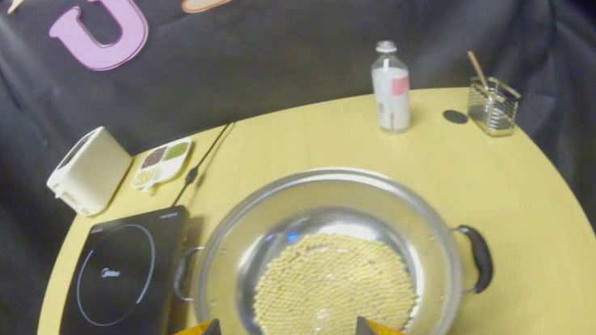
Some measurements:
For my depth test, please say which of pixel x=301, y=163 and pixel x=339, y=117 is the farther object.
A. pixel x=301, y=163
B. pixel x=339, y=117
B. pixel x=339, y=117
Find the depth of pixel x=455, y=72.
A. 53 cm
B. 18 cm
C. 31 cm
A. 53 cm
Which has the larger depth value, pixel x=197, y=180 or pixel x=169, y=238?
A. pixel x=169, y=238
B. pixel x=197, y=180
B. pixel x=197, y=180
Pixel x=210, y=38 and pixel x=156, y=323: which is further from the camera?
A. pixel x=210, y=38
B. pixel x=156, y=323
A. pixel x=210, y=38
